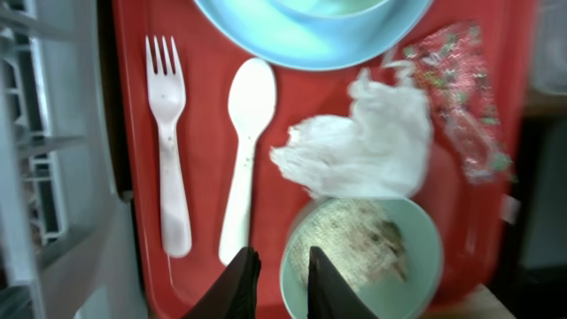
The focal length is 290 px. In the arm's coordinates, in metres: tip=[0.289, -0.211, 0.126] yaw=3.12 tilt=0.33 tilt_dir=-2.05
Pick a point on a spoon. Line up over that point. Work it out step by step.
Spoon: at (244, 151)
Where the gripper would land: (256, 175)
Gap right in the picture ≈ -0.010 m
Gap up in the picture ≈ 0.020 m
Picture right, in the arm's axes = (cos(yaw), sin(yaw)) = (cos(3.12), sin(3.12)) = (-1.000, 0.022)
Picture up, in the arm's axes = (-sin(yaw), cos(yaw)) = (-0.022, -1.000)
Move = gap right × picture right + gap up × picture up = -0.010 × (-1.000, 0.022) + 0.020 × (-0.022, -1.000) = (0.010, -0.020) m
New position = tip + move = (0.289, -0.211) + (0.010, -0.020) = (0.299, -0.231) m
Length of the move = √(0.010² + (-0.020)²) = 0.022 m
Already lined up (within 0.02 m)? 0.022 ≥ 0.02, so no
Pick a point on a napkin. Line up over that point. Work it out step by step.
Napkin: at (363, 141)
Where the gripper would land: (256, 175)
Gap right in the picture ≈ 0.069 m
Gap up in the picture ≈ 0.031 m
Picture right, in the arm's axes = (cos(yaw), sin(yaw)) = (cos(3.12), sin(3.12)) = (-1.000, 0.022)
Picture up, in the arm's axes = (-sin(yaw), cos(yaw)) = (-0.022, -1.000)
Move = gap right × picture right + gap up × picture up = 0.069 × (-1.000, 0.022) + 0.031 × (-0.022, -1.000) = (-0.070, -0.029) m
New position = tip + move = (0.289, -0.211) + (-0.070, -0.029) = (0.219, -0.240) m
Length of the move = √((-0.070)² + (-0.029)²) = 0.076 m
Already lined up (within 0.02 m)? 0.076 ≥ 0.02, so no
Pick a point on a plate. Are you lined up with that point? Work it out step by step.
Plate: at (309, 35)
Where the gripper would land: (256, 175)
Gap right in the picture ≈ 0.036 m
Gap up in the picture ≈ 0.104 m
Picture right, in the arm's axes = (cos(yaw), sin(yaw)) = (cos(3.12), sin(3.12)) = (-1.000, 0.022)
Picture up, in the arm's axes = (-sin(yaw), cos(yaw)) = (-0.022, -1.000)
Move = gap right × picture right + gap up × picture up = 0.036 × (-1.000, 0.022) + 0.104 × (-0.022, -1.000) = (-0.038, -0.103) m
New position = tip + move = (0.289, -0.211) + (-0.038, -0.103) = (0.251, -0.314) m
Length of the move = √((-0.038)² + (-0.103)²) = 0.110 m
Lined up (within 0.02 m)? 0.110 ≥ 0.02, so no
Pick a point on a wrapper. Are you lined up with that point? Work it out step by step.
Wrapper: at (461, 97)
Where the gripper would land: (256, 175)
Gap right in the picture ≈ 0.165 m
Gap up in the picture ≈ 0.064 m
Picture right, in the arm's axes = (cos(yaw), sin(yaw)) = (cos(3.12), sin(3.12)) = (-1.000, 0.022)
Picture up, in the arm's axes = (-sin(yaw), cos(yaw)) = (-0.022, -1.000)
Move = gap right × picture right + gap up × picture up = 0.165 × (-1.000, 0.022) + 0.064 × (-0.022, -1.000) = (-0.166, -0.060) m
New position = tip + move = (0.289, -0.211) + (-0.166, -0.060) = (0.123, -0.271) m
Length of the move = √((-0.166)² + (-0.060)²) = 0.177 m
Lined up (within 0.02 m)? 0.177 ≥ 0.02, so no
